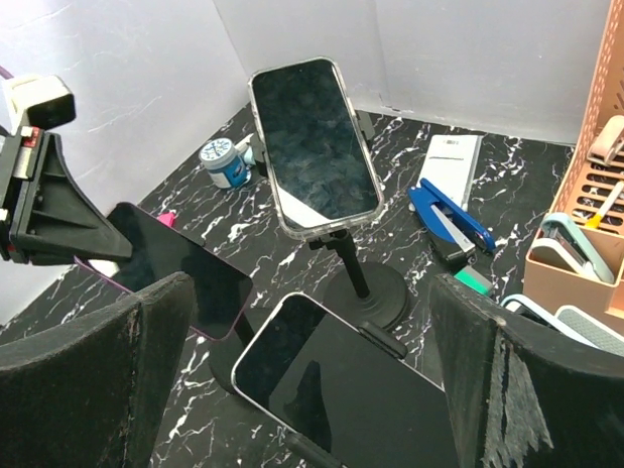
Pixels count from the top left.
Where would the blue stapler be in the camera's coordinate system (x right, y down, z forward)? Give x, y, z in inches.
(6.4, -0.1, 22.7)
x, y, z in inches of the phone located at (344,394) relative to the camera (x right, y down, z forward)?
(0.3, 3.9, 10.3)
